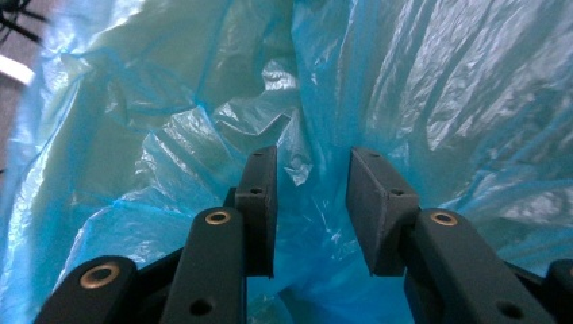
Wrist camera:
Need depth of pixel <369, 170> from the camera. Use cm.
8.5
Tell me if pixel <204, 56> is farther away than pixel <337, 174>. Reply YES or NO.
YES
Say the depth of pixel <254, 193>. Use cm.
7.4
From where this photo was taken, how far away is pixel <277, 120> in cm?
13.7
Would you say pixel <285, 128> lies more than 30 centimeters from where the camera is? Reply YES or NO.
NO
From the camera, how far is pixel <550, 41> in cm?
11.1
If I drew a straight line from pixel <254, 193> to pixel <277, 120>, how long would it be in cm?
6.9
What's the straight distance from pixel <550, 41> over to pixel <285, 128> in cm?
10.8
